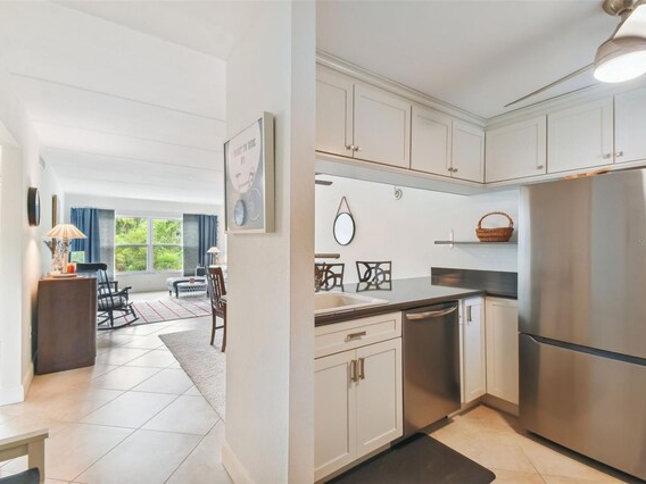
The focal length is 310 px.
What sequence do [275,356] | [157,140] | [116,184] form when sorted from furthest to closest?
[116,184], [157,140], [275,356]

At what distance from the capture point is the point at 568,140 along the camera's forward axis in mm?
2299

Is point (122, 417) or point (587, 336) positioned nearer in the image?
point (587, 336)

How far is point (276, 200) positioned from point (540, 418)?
7.07ft

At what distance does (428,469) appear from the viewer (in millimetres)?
1791

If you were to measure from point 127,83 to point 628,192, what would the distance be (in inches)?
122

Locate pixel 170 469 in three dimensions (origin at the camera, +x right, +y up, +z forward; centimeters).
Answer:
(-87, -129, 176)

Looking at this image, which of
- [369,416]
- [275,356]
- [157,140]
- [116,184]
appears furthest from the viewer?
[116,184]

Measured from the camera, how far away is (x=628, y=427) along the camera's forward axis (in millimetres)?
1695

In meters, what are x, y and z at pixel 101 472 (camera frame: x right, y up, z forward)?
(-1.23, -1.28, 1.71)

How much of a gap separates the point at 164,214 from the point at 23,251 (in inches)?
243

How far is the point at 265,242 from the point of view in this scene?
4.64ft

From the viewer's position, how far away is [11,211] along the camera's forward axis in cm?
241

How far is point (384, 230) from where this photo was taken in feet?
12.0

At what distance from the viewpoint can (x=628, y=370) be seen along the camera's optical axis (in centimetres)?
169

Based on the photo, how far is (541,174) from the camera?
2.42 meters

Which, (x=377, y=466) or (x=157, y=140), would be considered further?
(x=157, y=140)

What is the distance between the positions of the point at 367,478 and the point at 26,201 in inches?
131

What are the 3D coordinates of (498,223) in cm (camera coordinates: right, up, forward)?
(154, 17, 281)

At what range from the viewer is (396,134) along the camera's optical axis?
2.14 m

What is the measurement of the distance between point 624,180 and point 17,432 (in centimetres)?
400

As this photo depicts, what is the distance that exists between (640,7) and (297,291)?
1.63 metres

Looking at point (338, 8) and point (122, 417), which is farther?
point (122, 417)
